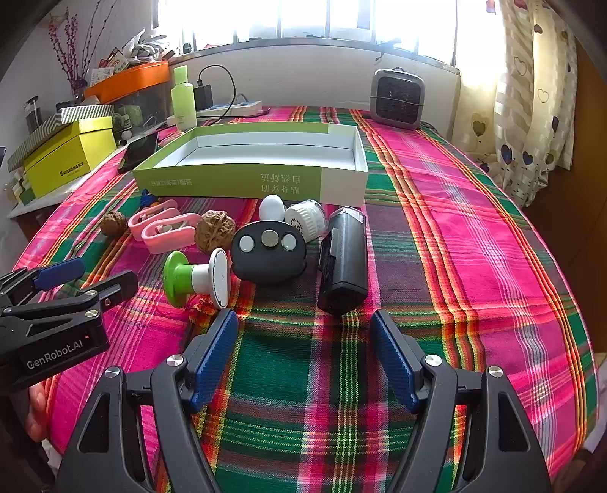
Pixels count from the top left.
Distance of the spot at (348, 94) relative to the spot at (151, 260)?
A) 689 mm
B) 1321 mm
A

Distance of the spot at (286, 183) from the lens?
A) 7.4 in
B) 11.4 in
A

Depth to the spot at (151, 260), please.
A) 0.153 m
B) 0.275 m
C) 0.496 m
A

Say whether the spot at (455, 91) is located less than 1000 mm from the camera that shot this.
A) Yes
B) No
A

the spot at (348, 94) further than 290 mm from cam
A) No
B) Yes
B

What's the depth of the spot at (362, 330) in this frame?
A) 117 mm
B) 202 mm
A

